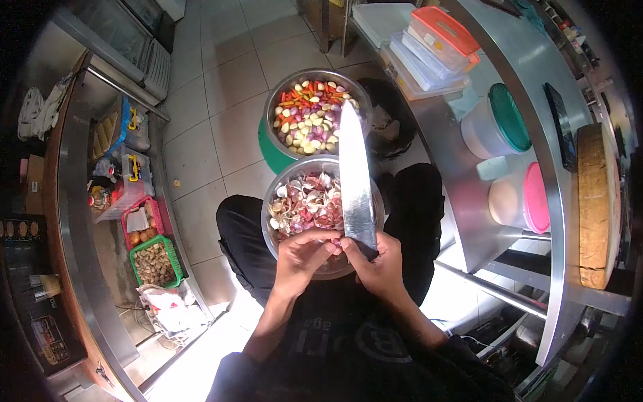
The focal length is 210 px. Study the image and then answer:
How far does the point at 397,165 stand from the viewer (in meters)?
1.13

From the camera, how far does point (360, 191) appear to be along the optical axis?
0.30 metres

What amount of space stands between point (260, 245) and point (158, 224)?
732 millimetres

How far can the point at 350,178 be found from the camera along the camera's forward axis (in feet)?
0.95

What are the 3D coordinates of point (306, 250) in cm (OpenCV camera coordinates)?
(-2.7, 9.1, 38.1)

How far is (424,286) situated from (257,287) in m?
0.42

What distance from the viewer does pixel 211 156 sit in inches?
43.48

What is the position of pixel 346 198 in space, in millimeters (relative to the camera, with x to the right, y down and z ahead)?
(36, -4, 306)

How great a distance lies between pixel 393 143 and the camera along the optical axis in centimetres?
92.1

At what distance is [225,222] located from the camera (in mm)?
567

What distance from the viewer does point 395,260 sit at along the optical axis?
1.024ft

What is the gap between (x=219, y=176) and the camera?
1.10 m

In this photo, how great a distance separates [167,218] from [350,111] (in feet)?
3.57

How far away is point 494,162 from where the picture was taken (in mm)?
699

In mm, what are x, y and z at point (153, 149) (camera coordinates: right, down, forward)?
(-1070, -327, 1009)

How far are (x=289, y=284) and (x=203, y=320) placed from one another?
2.787ft

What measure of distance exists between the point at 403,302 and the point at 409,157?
3.370 ft
